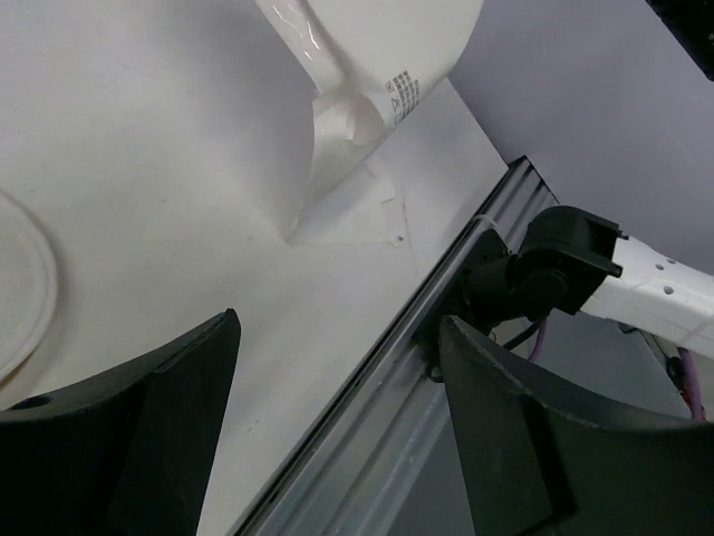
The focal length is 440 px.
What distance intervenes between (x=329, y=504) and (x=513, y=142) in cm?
54.8

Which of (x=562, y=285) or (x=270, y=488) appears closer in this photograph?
(x=270, y=488)

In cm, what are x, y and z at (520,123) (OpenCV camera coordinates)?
(23.6, -21.1, 62.2)

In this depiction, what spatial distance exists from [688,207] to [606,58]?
0.737 feet

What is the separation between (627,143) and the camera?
56.4 cm

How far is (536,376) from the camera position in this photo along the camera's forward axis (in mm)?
91

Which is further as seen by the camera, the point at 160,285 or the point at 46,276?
the point at 160,285

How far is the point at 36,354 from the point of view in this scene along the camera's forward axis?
9.53 inches

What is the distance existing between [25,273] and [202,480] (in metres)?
0.203

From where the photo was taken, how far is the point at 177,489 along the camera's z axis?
0.101m

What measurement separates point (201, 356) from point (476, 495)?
0.257 feet

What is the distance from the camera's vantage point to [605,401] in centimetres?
7.9

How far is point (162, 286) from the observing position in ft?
0.961

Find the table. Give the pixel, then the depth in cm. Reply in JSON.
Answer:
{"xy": [335, 336], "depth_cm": 36.4}

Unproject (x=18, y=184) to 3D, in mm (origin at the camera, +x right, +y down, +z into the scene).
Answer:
(-203, -52, 260)

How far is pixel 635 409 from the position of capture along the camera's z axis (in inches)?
2.88

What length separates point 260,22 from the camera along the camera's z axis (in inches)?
16.38

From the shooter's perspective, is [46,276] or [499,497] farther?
[46,276]
